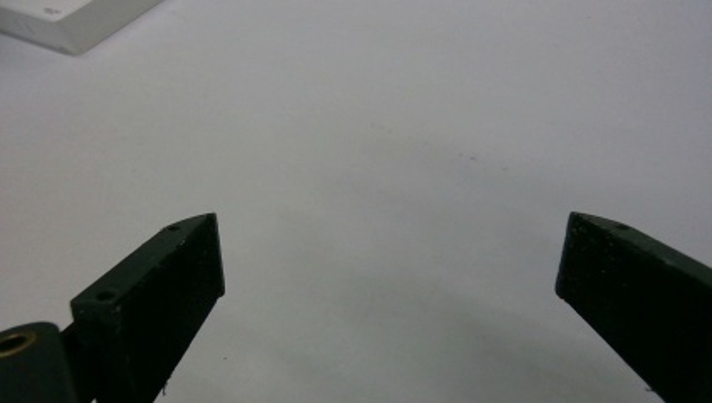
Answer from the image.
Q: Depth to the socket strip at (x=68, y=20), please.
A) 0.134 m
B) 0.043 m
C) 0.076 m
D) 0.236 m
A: D
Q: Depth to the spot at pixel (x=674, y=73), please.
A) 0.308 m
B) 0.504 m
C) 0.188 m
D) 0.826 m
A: C
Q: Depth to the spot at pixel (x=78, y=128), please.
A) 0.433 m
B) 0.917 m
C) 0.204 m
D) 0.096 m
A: C
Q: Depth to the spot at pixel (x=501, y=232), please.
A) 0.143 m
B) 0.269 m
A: A
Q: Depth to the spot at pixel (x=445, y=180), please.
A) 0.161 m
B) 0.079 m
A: A
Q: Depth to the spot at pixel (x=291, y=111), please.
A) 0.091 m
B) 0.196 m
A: B
